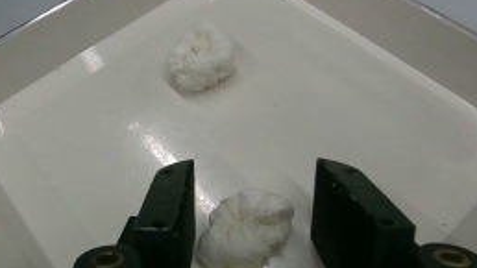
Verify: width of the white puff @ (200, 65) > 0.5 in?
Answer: yes
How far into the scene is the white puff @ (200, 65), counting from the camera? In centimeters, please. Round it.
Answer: 13 cm
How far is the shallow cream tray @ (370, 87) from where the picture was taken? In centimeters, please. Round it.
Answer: 13 cm
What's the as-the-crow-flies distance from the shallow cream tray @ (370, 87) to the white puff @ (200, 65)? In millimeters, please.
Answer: 57 mm
